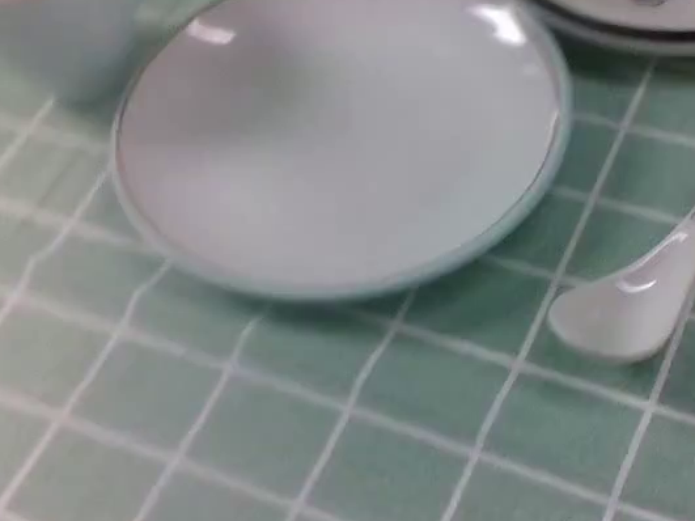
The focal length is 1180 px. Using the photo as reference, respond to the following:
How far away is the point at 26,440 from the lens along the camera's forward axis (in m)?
0.425

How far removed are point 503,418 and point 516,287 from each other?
2.08 inches

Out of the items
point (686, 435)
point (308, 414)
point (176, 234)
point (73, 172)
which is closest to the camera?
point (686, 435)

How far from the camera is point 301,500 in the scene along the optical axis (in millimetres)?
393

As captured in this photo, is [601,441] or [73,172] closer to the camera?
[601,441]

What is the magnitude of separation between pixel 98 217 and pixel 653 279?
0.708 ft

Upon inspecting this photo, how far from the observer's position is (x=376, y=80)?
1.588 ft

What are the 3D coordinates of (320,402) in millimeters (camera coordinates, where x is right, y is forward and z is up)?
(-9, 412, -49)

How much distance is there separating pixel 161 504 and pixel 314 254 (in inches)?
3.94

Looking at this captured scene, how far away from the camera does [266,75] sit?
0.494 meters

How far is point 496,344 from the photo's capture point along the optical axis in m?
0.412

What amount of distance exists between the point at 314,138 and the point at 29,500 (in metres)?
0.169

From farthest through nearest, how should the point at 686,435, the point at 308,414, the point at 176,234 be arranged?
the point at 176,234, the point at 308,414, the point at 686,435

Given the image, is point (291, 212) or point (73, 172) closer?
point (291, 212)

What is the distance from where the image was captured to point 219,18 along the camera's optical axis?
506 millimetres

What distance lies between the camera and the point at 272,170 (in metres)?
0.464

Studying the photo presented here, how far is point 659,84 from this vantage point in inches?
18.37

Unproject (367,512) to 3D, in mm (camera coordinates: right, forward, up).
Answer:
(6, 386, -82)

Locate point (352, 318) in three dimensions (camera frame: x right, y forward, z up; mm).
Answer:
(2, 430, -21)

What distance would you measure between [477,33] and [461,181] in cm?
7.6

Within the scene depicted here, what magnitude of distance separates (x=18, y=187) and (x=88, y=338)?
8.3 centimetres

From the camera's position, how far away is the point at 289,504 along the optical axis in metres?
0.393
